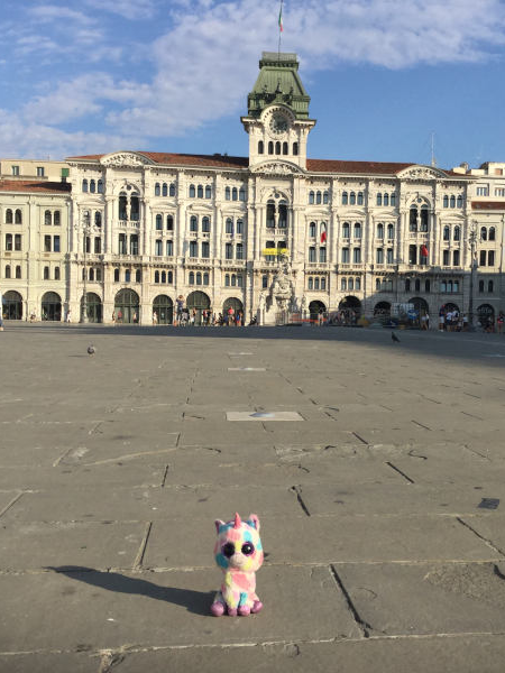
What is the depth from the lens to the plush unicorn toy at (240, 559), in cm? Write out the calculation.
Edges: (237, 513), (233, 616)
Real span parallel to the image plane: about 31.0 cm
Apparent span = sqrt((237 - 233)^2 + (616 - 513)^2) = 103 px
Focal length: about 710 px
Distance = focal length * real span / apparent span = 710 * 31.0 / 103 = 213.7 cm
